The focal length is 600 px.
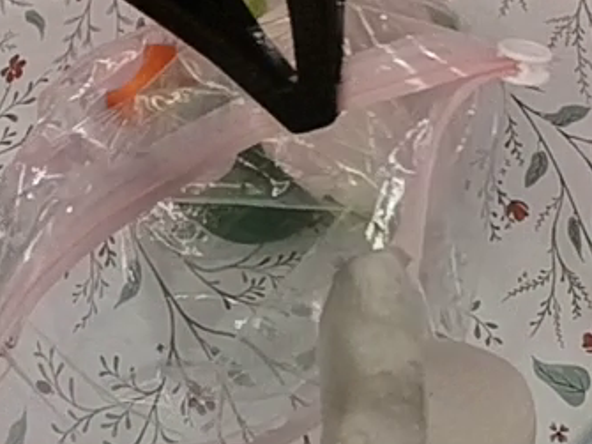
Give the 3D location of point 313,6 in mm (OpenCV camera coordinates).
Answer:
(4, -55, 148)

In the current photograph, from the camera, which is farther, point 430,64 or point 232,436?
point 232,436

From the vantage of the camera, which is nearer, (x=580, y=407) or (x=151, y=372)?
(x=580, y=407)

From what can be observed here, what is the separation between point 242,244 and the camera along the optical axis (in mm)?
305

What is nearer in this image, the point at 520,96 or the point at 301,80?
the point at 301,80

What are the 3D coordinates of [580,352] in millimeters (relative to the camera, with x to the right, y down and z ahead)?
(141, 63, 272)

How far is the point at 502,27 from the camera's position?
328mm

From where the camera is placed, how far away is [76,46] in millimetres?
359

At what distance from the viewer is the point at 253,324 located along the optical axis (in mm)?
294

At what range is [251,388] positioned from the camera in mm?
286

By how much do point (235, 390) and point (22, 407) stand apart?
0.123m

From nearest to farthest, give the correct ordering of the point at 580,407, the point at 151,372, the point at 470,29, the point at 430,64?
1. the point at 430,64
2. the point at 580,407
3. the point at 151,372
4. the point at 470,29

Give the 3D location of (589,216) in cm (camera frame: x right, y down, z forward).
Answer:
(15.3, -0.6, 29.1)

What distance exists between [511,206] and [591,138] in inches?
2.52

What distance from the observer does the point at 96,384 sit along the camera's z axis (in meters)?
0.296

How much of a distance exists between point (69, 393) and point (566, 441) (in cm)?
25.7

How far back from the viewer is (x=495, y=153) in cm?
30.6

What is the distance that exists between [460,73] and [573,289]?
0.557ft

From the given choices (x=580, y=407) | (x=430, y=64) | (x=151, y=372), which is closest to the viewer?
(x=430, y=64)

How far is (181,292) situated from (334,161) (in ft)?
0.454

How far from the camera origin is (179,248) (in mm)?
310

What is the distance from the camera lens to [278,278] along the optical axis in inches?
11.75

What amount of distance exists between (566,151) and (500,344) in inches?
4.40
